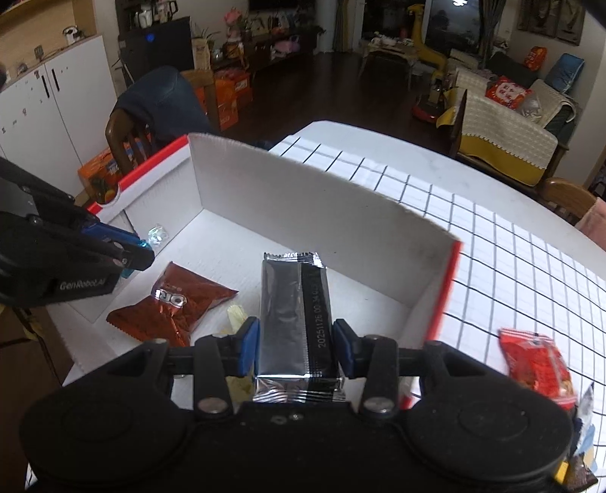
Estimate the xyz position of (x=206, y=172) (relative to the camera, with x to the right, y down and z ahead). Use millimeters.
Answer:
(-98, -95, 288)

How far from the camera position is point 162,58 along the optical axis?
1401 millimetres

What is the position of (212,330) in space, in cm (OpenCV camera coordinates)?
(-7.8, 6.6, 24.8)

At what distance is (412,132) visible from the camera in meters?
1.916

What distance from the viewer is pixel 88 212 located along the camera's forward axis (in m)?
0.157

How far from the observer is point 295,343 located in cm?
13.5

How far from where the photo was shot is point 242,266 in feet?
0.954

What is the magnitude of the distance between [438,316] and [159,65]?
2112mm

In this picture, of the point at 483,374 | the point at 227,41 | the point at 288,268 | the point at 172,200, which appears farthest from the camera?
the point at 227,41

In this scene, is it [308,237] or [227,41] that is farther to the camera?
[227,41]

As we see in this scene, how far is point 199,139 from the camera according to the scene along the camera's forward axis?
25.8 cm

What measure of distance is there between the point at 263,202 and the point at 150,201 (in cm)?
11.7

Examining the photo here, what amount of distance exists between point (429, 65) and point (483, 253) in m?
4.420

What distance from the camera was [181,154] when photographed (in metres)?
0.261

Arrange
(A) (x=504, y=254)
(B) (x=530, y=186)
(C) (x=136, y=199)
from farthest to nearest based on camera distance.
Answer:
(B) (x=530, y=186)
(A) (x=504, y=254)
(C) (x=136, y=199)

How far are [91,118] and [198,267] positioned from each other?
5.529 ft

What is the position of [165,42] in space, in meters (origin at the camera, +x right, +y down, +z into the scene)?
(-0.893, -1.475, 1.340)

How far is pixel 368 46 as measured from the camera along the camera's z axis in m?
2.322

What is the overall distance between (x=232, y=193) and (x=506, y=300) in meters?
0.344

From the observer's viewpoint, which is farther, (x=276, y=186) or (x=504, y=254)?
(x=504, y=254)

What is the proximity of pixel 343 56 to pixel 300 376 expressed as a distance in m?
4.511

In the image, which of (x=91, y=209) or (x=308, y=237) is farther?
(x=308, y=237)

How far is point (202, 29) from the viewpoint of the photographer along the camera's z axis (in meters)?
1.872
